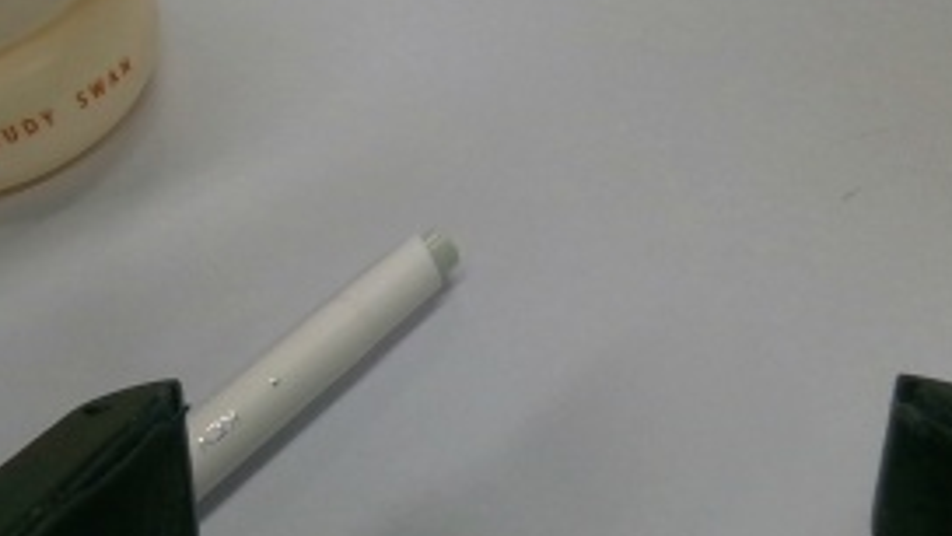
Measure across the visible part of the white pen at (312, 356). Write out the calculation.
True span ≈ 1.3 cm
Endpoints: (293, 334), (337, 385)
Span in pixels = √((337 - 293)² + (385 - 334)²) = 67 px
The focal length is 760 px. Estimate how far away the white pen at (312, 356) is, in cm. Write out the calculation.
Depth = focal length · true span / span in pixels = 760 · 1.3 / 67 = 14.7 cm
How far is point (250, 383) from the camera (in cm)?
14.5
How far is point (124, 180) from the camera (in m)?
0.182
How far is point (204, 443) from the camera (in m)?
0.137
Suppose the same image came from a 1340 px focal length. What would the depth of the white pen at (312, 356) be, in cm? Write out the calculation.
Depth = focal length · true span / span in pixels = 1340 · 1.3 / 67 = 26.0 cm
